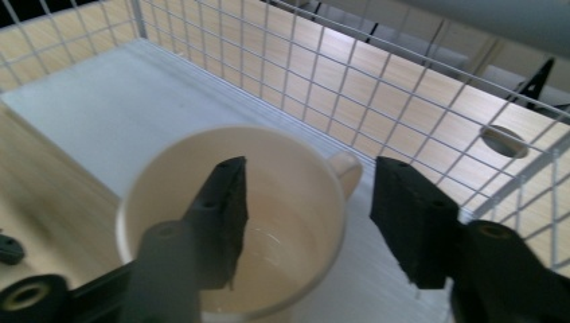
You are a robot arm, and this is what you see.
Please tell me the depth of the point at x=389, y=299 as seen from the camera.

About 18.0 cm

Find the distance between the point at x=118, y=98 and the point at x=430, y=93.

About 35.1 cm

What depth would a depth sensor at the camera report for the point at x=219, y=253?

About 7.5 cm

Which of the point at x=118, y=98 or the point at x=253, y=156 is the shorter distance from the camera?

The point at x=253, y=156

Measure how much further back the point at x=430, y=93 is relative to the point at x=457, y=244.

About 29.0 cm

